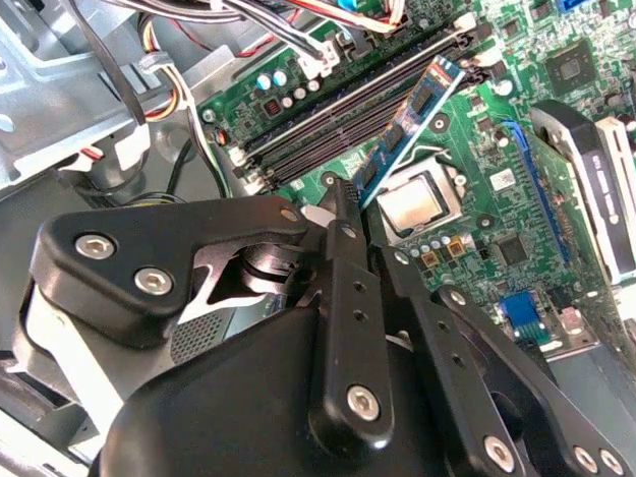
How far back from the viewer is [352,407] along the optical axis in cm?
6.6

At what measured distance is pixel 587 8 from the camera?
0.198 m

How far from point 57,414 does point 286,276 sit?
0.159 m

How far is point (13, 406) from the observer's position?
17.9 centimetres

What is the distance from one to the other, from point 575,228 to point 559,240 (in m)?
0.058

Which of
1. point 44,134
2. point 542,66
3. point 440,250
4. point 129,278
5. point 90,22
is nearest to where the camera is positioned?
point 129,278

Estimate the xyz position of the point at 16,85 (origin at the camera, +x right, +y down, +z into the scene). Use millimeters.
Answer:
(-110, -56, 145)

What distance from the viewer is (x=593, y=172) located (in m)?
0.171

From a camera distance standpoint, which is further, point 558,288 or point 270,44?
point 558,288

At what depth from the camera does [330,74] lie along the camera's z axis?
8.88 inches

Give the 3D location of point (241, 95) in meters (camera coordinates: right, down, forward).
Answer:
(-0.046, -0.086, 0.241)

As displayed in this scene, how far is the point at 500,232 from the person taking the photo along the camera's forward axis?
0.883 feet

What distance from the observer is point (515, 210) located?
0.260 meters

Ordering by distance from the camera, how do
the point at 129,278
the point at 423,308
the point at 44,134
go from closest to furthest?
the point at 129,278 → the point at 423,308 → the point at 44,134

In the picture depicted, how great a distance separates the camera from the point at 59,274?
70 millimetres

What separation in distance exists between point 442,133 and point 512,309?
13.9 cm

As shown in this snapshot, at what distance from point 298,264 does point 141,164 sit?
20.1 centimetres

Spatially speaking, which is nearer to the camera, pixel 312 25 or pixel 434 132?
pixel 312 25

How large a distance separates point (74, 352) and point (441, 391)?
69mm

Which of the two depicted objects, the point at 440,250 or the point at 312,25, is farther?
the point at 440,250

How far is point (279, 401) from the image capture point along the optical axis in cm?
6.9

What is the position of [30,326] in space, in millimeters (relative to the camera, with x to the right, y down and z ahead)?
(-57, 18, 80)

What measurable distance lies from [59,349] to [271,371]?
0.131ft
